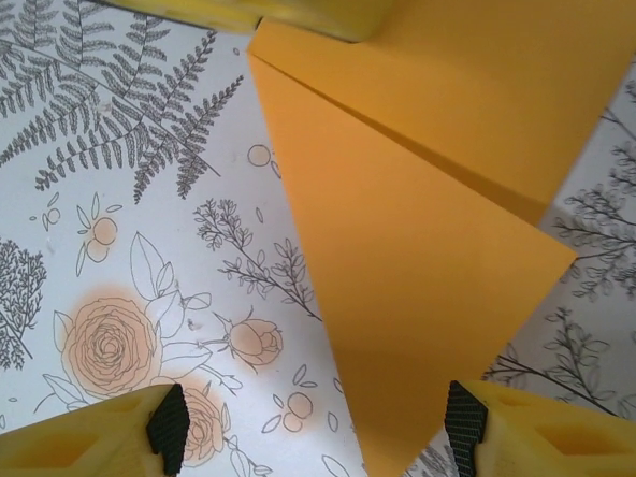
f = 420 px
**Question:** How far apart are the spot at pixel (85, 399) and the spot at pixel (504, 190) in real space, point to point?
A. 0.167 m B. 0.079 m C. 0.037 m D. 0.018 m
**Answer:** A.

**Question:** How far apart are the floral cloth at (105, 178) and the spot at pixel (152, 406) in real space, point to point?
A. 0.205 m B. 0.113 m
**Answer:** B.

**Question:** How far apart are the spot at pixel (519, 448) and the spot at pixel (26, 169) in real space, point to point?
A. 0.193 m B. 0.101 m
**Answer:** A.

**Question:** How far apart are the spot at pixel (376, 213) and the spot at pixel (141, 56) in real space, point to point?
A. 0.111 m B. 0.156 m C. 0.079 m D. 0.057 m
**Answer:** A.

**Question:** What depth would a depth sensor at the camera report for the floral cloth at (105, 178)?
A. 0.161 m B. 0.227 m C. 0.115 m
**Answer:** A.

